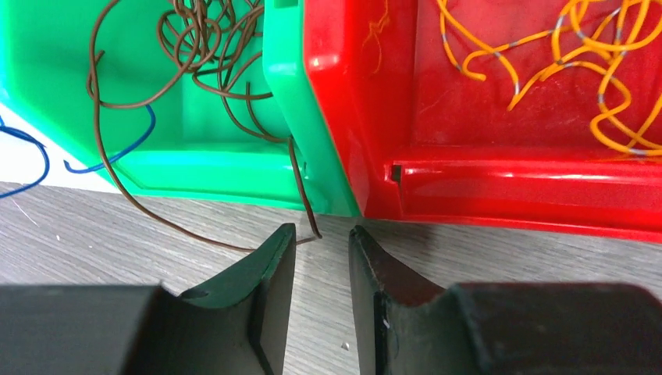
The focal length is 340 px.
Straight-line distance from the fingertips of the gripper to the green bin at pixel (198, 160): greater than 10 cm?
no
To place the red bin at pixel (458, 160) at the green bin at pixel (198, 160), which direction across the image would it travel, left or right?
left
